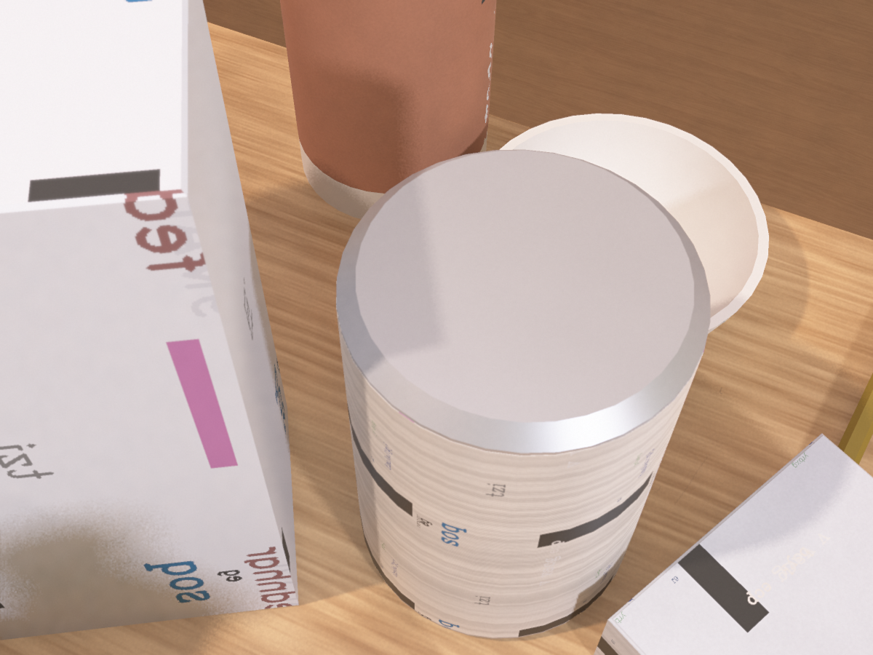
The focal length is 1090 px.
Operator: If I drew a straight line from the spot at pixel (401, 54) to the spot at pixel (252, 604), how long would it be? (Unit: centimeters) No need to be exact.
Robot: Roughly 15 centimetres
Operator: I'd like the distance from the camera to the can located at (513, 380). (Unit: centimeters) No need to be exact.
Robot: Roughly 20 centimetres
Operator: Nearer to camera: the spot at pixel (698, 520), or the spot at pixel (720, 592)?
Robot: The spot at pixel (720, 592)
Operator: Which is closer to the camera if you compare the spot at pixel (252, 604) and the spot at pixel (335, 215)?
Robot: The spot at pixel (252, 604)
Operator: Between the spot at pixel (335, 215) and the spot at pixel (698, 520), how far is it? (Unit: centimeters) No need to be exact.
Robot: Roughly 15 centimetres
